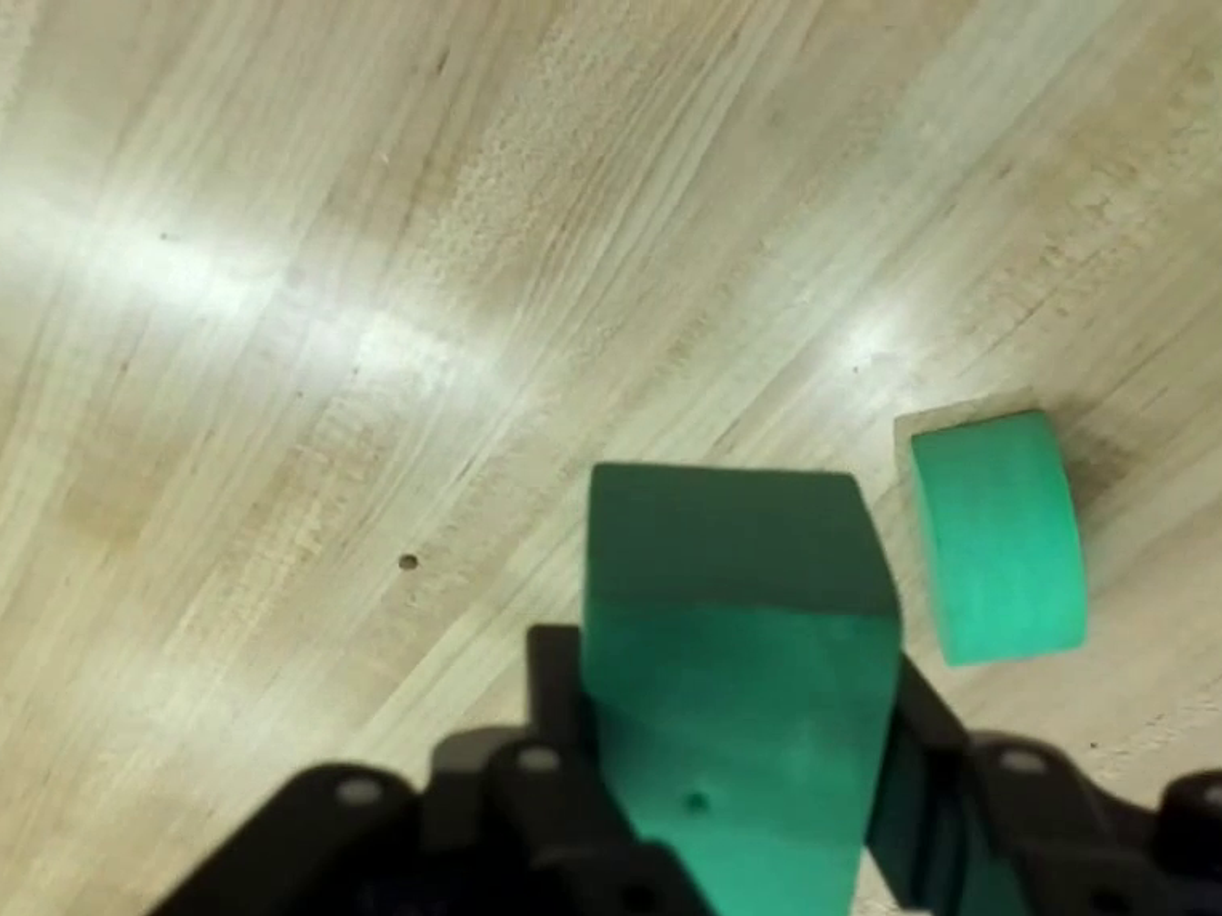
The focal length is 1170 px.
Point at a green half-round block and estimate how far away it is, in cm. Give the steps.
Position in the image: (988, 466)
Edges: (982, 422), (1020, 659)
Span in the image = √((1020 − 982)² + (659 − 422)²) = 240 px
Physical span ≈ 7.0 cm
Distance = focal length × physical span ÷ span in the image = 1170 × 7.0 ÷ 240 = 34.1 cm
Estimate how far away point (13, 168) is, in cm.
31.3
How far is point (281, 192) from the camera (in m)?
0.31
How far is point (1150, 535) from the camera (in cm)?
36.2
